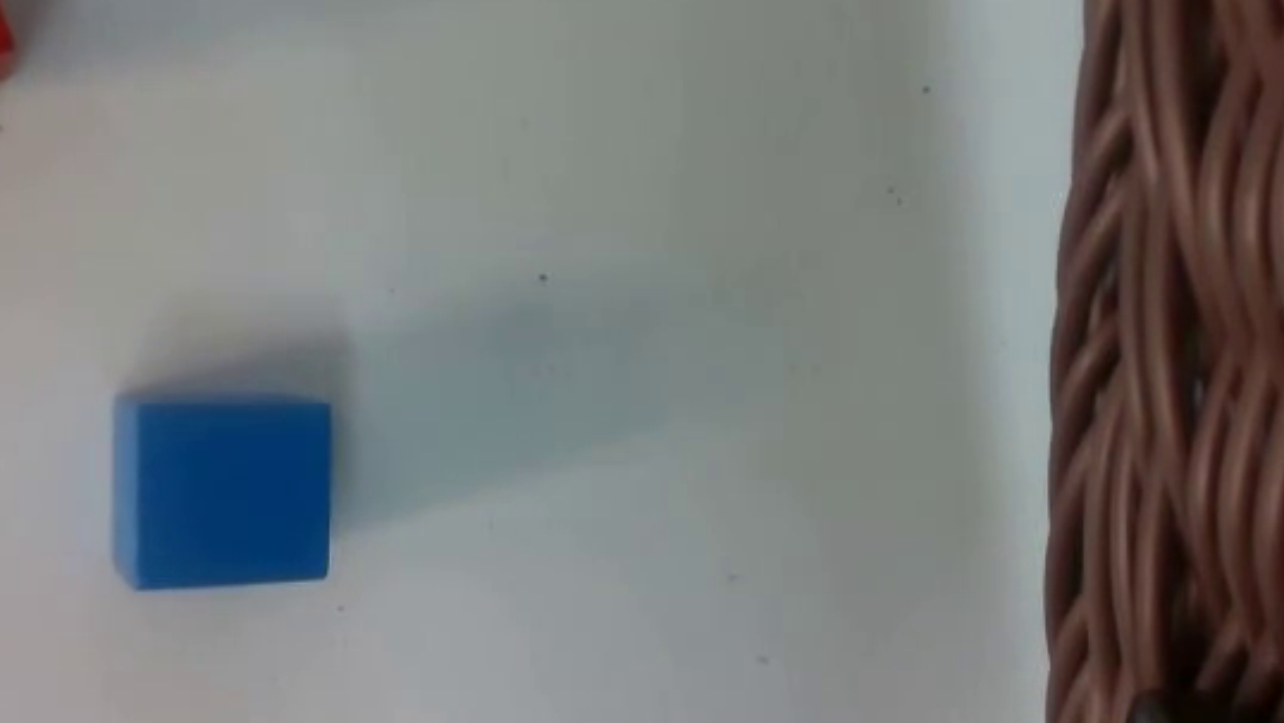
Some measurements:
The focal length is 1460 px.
Q: Is the small blue block at pixel (220, 478) wider than what fits between fingers that open to 3.1 inches?
A: No
Q: Which way should someone move the small blue block at pixel (220, 478) so it appears centred left-to-right in the photo, with the camera unchanged?
A: Right
